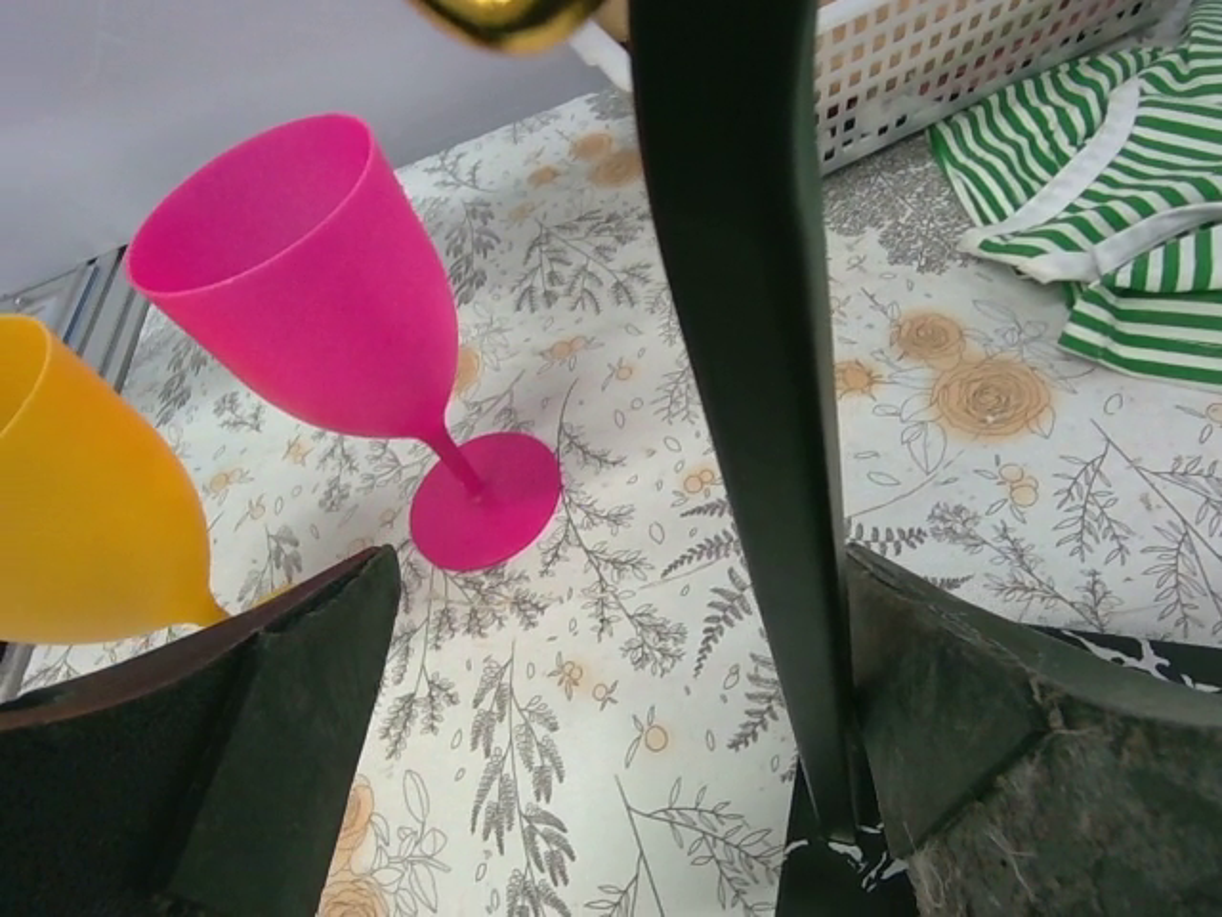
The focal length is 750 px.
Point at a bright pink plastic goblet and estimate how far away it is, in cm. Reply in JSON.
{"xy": [291, 256], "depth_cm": 19.4}
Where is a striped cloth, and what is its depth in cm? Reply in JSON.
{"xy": [1083, 172], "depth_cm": 33.5}
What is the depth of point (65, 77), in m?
0.52
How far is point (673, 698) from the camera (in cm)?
26.6
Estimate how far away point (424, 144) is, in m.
0.60
